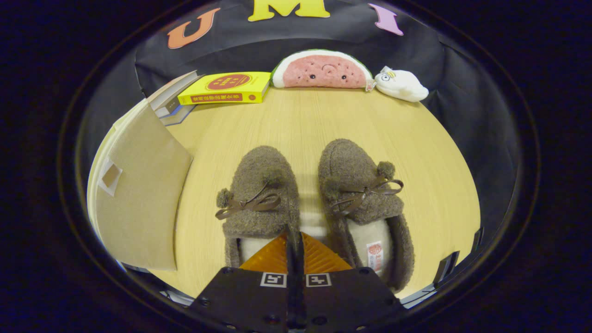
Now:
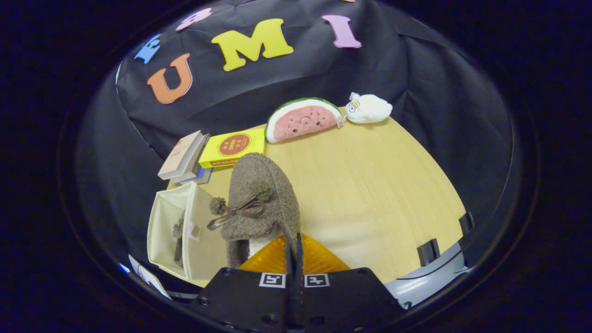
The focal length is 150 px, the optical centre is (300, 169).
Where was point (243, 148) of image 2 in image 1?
[238, 85]
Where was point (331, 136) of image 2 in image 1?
[355, 99]
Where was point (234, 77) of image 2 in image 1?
[256, 27]
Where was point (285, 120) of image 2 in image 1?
[303, 62]
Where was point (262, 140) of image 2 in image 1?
[265, 81]
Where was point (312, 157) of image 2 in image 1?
[328, 110]
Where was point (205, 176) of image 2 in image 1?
[180, 115]
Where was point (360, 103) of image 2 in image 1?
[396, 75]
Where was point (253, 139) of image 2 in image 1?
[254, 79]
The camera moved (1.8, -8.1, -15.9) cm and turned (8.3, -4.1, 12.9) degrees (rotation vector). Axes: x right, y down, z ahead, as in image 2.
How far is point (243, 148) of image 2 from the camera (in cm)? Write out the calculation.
Match in image 1: (238, 85)
Lens distortion: too large to triangulate
Estimated depth ≈ 52.5 cm
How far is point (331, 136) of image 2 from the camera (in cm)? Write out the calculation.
Match in image 1: (355, 99)
Lens distortion: too large to triangulate
Estimated depth ≈ 56.4 cm
